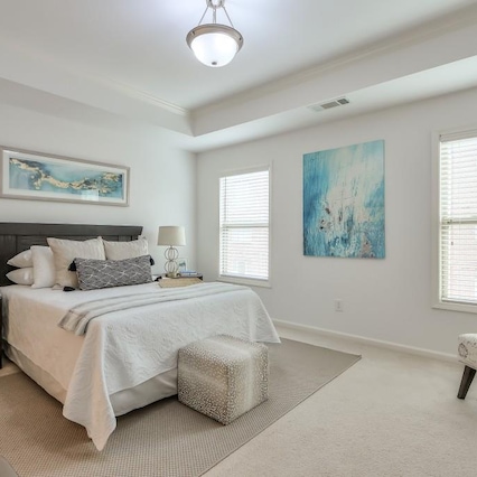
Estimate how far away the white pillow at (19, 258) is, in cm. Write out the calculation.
Endpoints: (6, 263), (32, 263)
Physical span ≈ 24.8 cm
Span in pixels = 32 - 6 = 26 px
Focal length ≈ 350 px
Distance from the camera = focal length · physical span / span in pixels = 350 · 24.8 / 26 = 333.8 cm
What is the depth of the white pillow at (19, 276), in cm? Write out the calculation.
Endpoints: (6, 276), (33, 276)
Physical span ≈ 25.2 cm
Span in pixels = 33 - 6 = 27 px
Distance from the camera = focal length · physical span / span in pixels = 350 · 25.2 / 27 = 326.7 cm
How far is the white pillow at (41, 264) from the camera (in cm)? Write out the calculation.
Endpoints: (42, 246), (43, 287)
Physical span ≈ 39.0 cm
Span in pixels = √((43 - 42)² + (287 - 246)²) = 41 px
Distance from the camera = focal length · physical span / span in pixels = 350 · 39.0 / 41 = 332.9 cm
